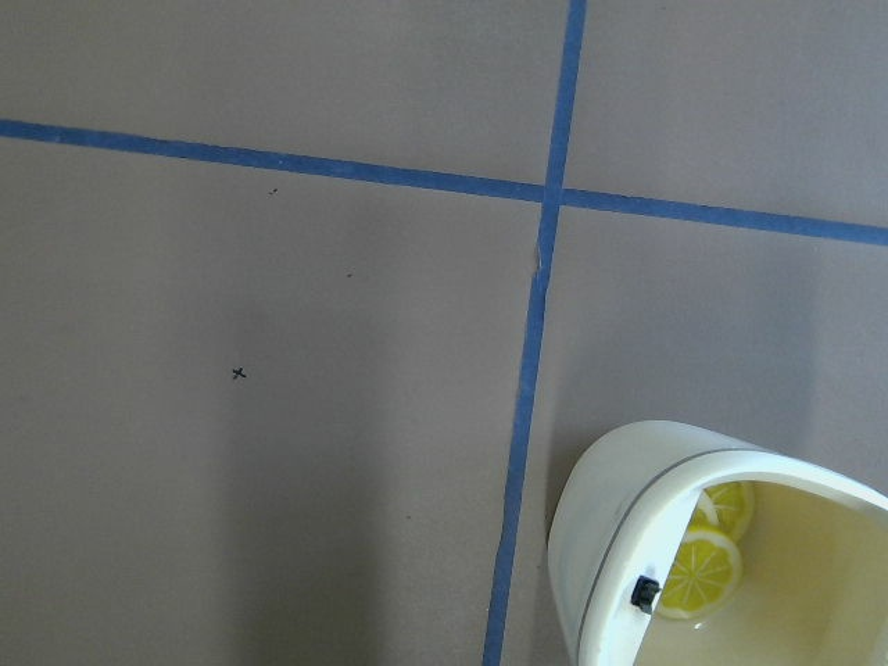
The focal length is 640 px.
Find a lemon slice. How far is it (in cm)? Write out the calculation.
Location: (708, 568)
Opposite edges: (688, 618), (721, 532)
Size in the image = √((721 - 688)² + (618 - 532)²) = 92 px
True size ≈ 5.3 cm
Depth = focal length × true size / size in the image = 640 × 5.3 / 92 = 36.9 cm
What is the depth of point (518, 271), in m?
0.371
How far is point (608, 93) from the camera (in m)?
0.370
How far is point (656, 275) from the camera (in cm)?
37.1
